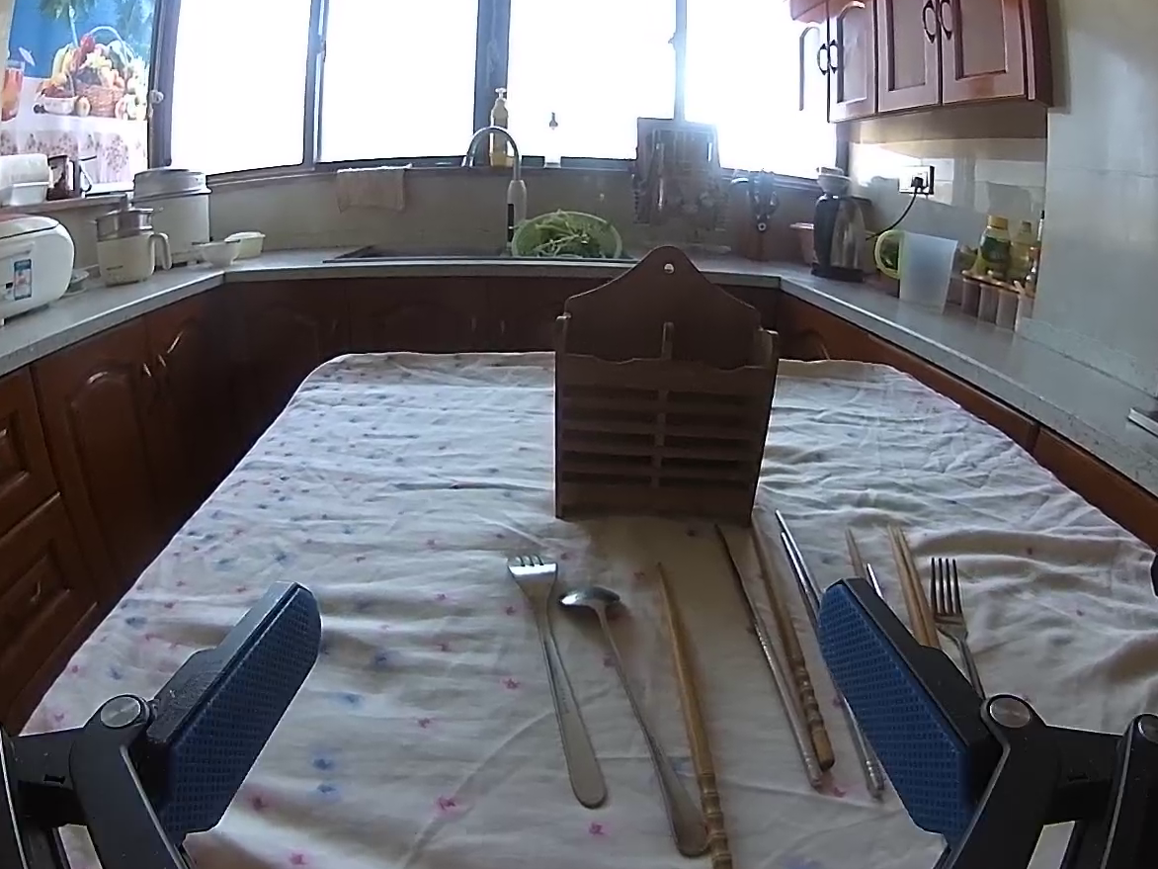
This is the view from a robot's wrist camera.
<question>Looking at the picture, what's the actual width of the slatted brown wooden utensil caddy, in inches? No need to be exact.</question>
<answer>6</answer>
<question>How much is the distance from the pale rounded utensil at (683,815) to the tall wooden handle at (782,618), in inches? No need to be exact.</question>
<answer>6</answer>
